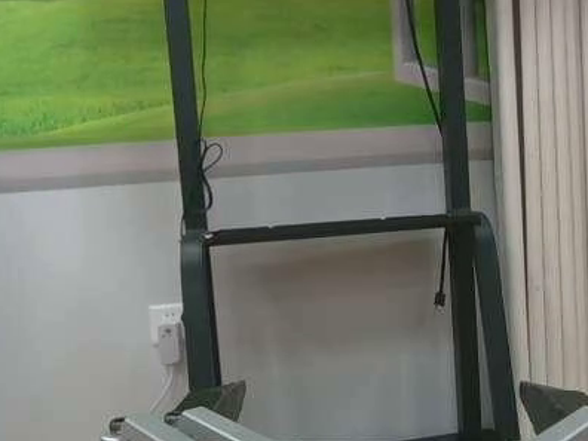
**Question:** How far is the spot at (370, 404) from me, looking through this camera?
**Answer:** approx. 1.28 m

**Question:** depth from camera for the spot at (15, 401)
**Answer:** approx. 1.26 m

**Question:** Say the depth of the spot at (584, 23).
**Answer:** approx. 1.13 m

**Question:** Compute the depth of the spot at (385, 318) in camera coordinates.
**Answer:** approx. 1.28 m

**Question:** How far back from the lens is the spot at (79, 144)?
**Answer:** approx. 1.25 m

